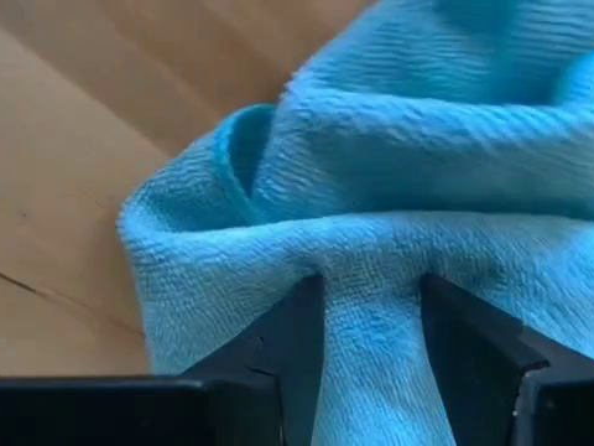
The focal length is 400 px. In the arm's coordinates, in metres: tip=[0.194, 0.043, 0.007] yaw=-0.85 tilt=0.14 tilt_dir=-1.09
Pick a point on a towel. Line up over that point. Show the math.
Towel: pixel (469, 153)
Going straight down, the gripper lands at: (379, 291)
Offset right in the picture ≈ 0.019 m
Offset up in the picture ≈ 0.038 m
Picture right, in the arm's axes = (cos(yaw), sin(yaw)) = (cos(-0.85), sin(-0.85)) = (0.660, -0.751)
Picture up, in the arm's axes = (-sin(yaw), cos(yaw)) = (0.751, 0.660)
Move = offset right × picture right + offset up × picture up = 0.019 × (0.660, -0.751) + 0.038 × (0.751, 0.660) = (0.041, 0.011) m
New position = tip + move = (0.194, 0.043) + (0.041, 0.011) = (0.235, 0.054) m
Length of the move = √(0.041² + 0.011²) = 0.042 m
Lined up to begin with (within 0.02 m)? 0.042 ≥ 0.02, so no
